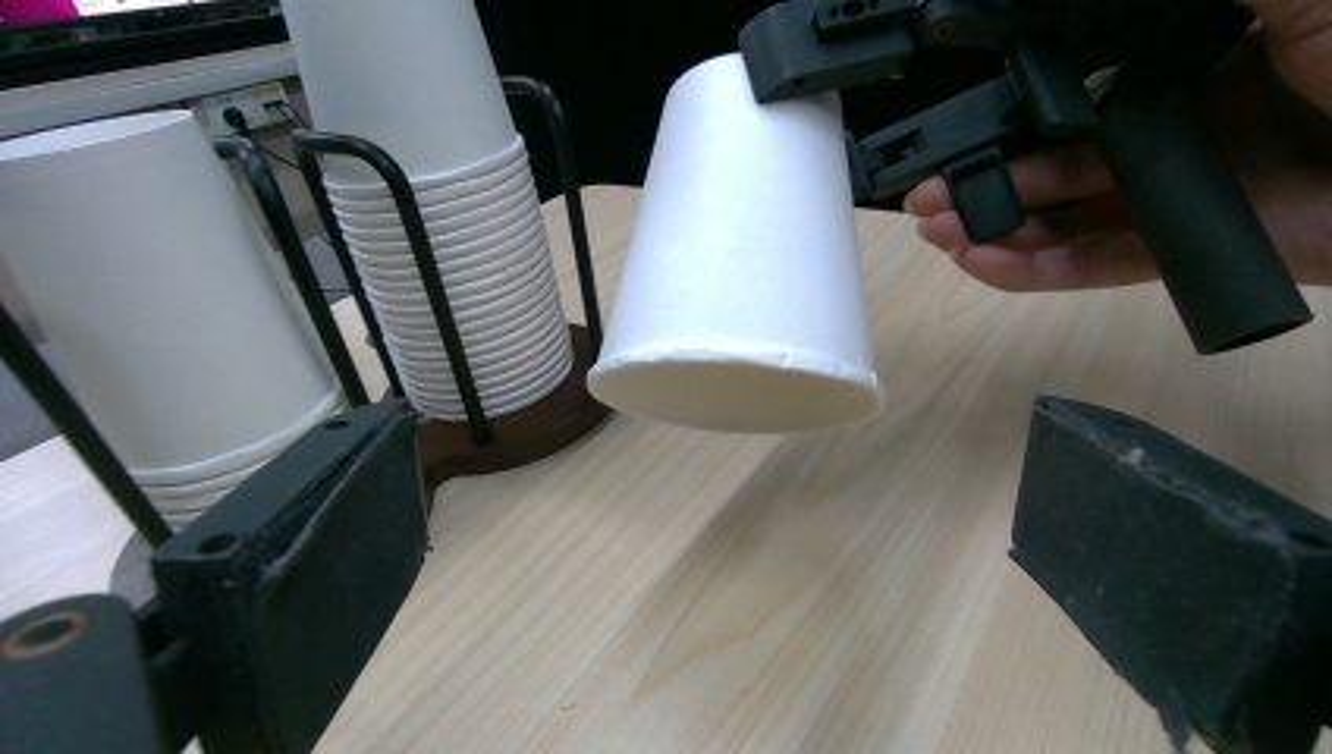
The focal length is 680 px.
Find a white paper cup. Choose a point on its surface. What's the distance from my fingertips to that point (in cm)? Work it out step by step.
Where the fingertips would meet: pixel (724, 422), depth ≈ 11.4 cm
White paper cup: pixel (736, 353), depth ≈ 15.4 cm
Forward = object depth − fingertip depth = 15.4 − 11.4 = 4.0 cm
Right of the fingertips ≈ 0.6 cm
Down from the fingertips ≈ -1.3 cm
Straight-line distance = √(forward² + right² + down²) = √(4.0² + 0.6² + (-1.3)²) = 4.2 cm
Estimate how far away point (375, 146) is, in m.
0.206
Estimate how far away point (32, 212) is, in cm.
16.3
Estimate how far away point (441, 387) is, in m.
0.269
